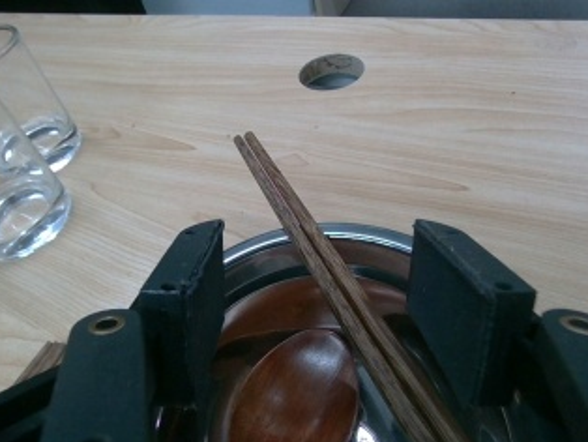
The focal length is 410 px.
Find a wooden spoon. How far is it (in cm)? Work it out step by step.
Position in the image: (296, 403)
Edge pixels: (240, 389), (358, 389)
Size in the image = 358 − 240 = 118 px
Physical size ≈ 4.3 cm
Depth = focal length × physical size ÷ size in the image = 410 × 4.3 ÷ 118 = 14.9 cm
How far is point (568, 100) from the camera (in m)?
0.242
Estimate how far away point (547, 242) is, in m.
0.187
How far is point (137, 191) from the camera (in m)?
0.265
